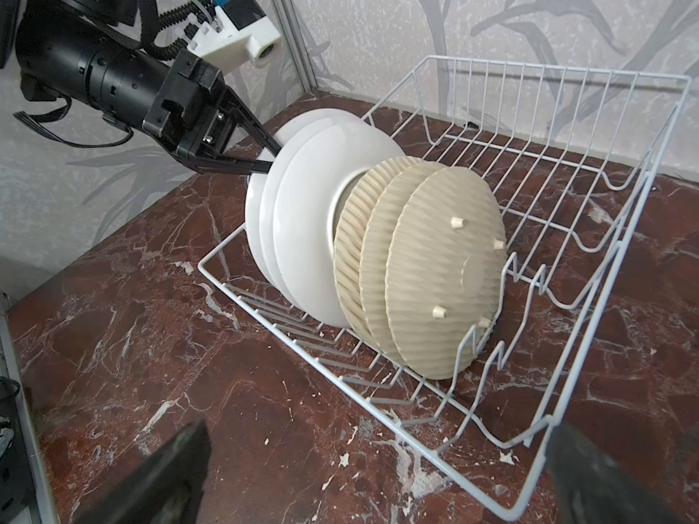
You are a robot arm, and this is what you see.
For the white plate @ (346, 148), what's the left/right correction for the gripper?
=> Something like 3.0 centimeters left.
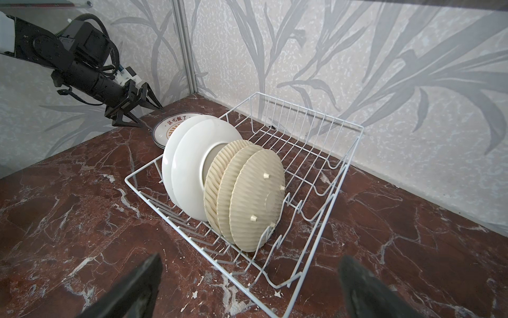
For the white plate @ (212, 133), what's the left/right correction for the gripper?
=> Something like 7.3 centimeters left.
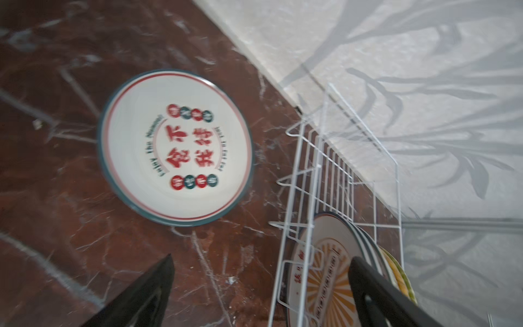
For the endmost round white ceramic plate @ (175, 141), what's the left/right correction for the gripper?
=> Something like 11.6 centimeters left.
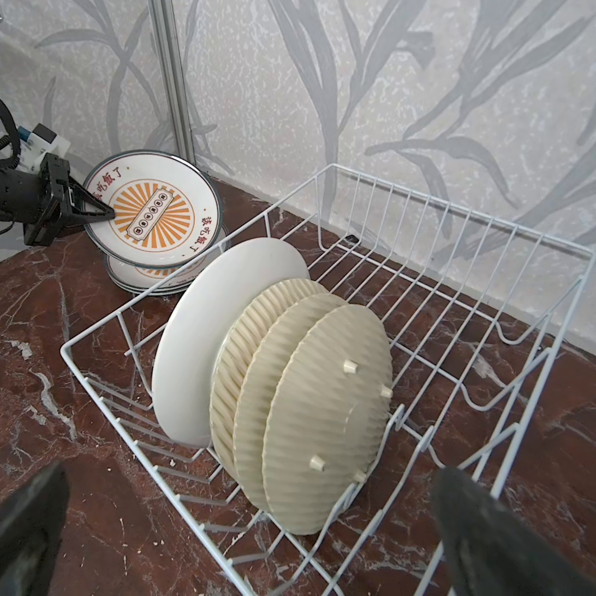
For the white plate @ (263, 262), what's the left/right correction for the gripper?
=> Something like 1.3 centimeters right.
